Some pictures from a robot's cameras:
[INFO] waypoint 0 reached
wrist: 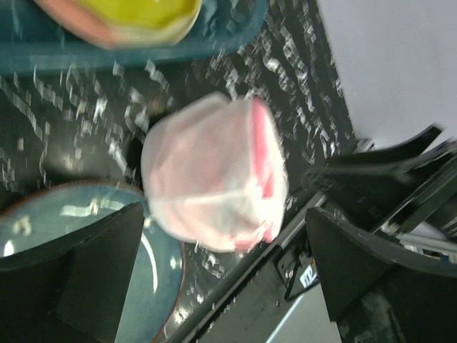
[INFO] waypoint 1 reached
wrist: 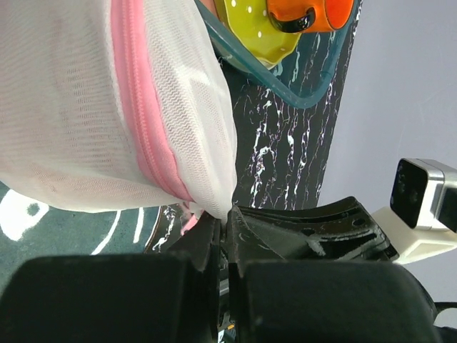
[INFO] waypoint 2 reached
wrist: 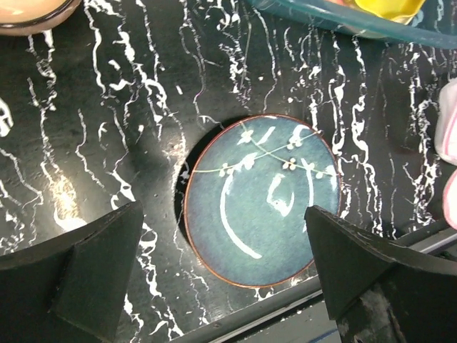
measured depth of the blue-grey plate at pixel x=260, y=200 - 35.0 centimeters
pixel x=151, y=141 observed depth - 30.3 centimeters
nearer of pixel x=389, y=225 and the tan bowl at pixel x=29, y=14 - the tan bowl at pixel x=29, y=14
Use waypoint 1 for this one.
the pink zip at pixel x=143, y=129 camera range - 9.8 centimeters
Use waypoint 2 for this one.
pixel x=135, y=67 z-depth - 28.8 centimeters
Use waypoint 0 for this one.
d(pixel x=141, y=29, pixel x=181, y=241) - 25.6 centimeters
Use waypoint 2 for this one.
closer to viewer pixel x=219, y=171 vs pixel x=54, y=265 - pixel x=54, y=265
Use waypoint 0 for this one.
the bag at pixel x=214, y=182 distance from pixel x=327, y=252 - 15.2 centimeters
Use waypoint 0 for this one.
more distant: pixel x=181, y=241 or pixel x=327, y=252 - pixel x=181, y=241
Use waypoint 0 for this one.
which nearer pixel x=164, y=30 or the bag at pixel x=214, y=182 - the bag at pixel x=214, y=182
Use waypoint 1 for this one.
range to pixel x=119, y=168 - 11.6 centimeters
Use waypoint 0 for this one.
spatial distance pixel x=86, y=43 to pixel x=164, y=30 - 8.2 centimeters
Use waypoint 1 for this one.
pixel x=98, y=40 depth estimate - 9.4 centimeters
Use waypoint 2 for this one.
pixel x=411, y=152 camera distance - 44.9 centimeters
